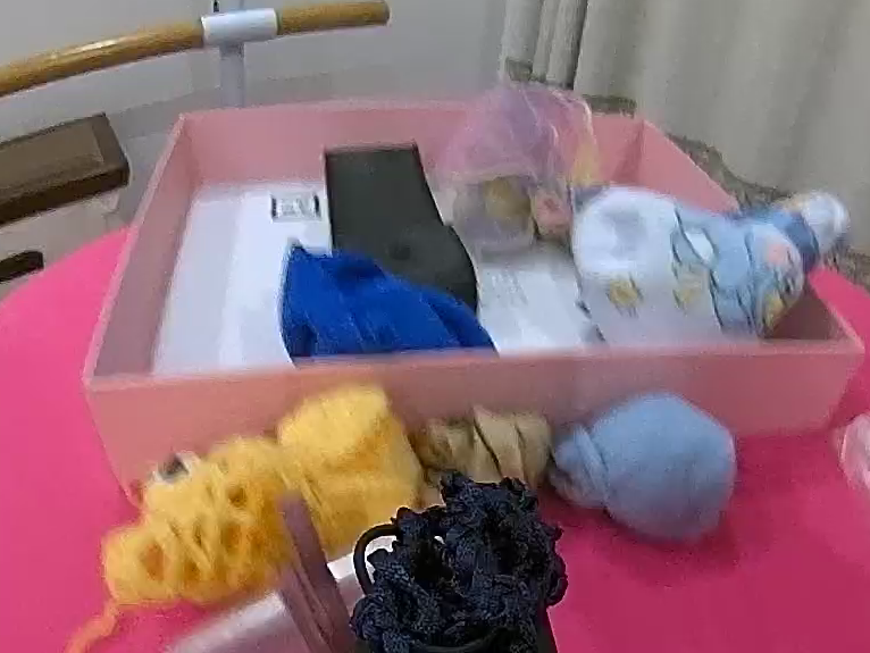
Q1. Drawing a vertical line through the tan scrunchie, how many of the patterned soft toy and the tan scrunchie lie strictly to its left in the picture: none or one?
A1. None.

Q2. A box must be placed so both the tan scrunchie and the light-blue ball are to its left in the image. Which one should it sit just beside, the light-blue ball or the tan scrunchie?
A2. The light-blue ball.

Q3. If the camera had to face the light-blue ball squarely, which way would it rotate, right or left?
A3. Right.

